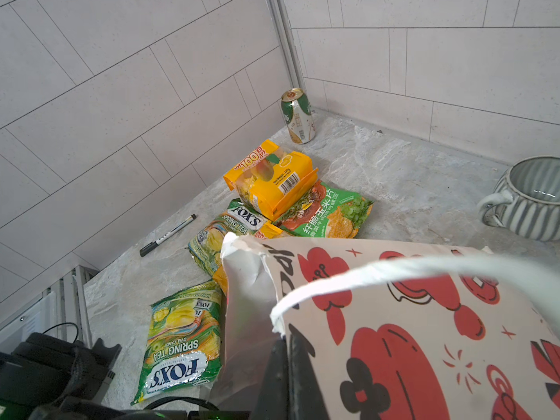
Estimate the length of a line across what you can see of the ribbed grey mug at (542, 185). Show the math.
Real size ≈ 11.0 cm
Edges: (530, 238), (549, 155)
Size in the image = √((549 - 530)² + (238 - 155)²) = 85 px
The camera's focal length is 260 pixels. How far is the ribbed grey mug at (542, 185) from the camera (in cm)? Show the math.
Depth = focal length · real size / size in the image = 260 · 11.0 / 85 = 33.6 cm
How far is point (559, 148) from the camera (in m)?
0.405
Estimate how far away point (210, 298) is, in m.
0.440
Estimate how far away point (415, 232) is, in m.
0.425
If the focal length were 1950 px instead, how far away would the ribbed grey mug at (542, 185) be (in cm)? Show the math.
Depth = focal length · real size / size in the image = 1950 · 11.0 / 85 = 252.4 cm
